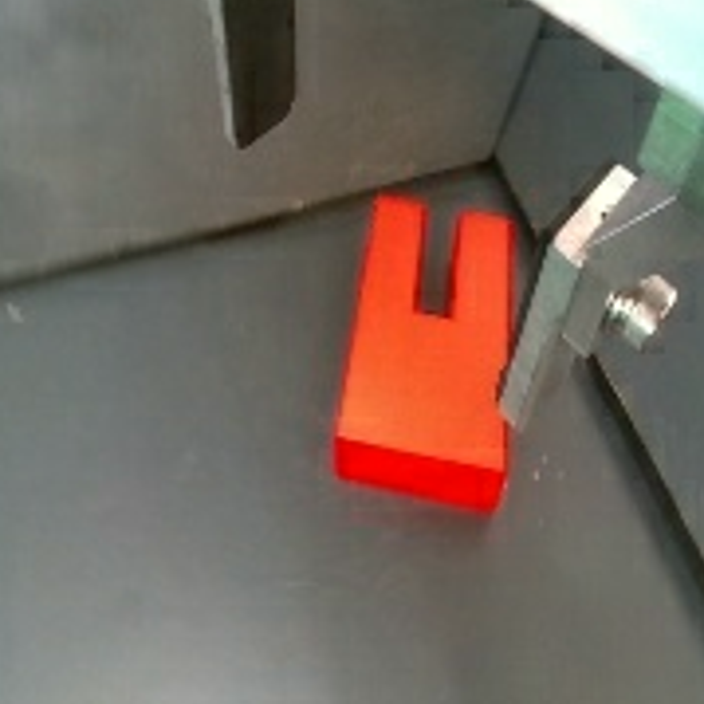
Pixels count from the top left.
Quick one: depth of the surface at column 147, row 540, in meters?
0.230 m

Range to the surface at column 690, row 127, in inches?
3.7 in

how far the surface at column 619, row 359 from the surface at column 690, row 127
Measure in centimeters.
17.5 cm

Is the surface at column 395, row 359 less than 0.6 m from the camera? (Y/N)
Y

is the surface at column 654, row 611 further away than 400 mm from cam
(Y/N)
N

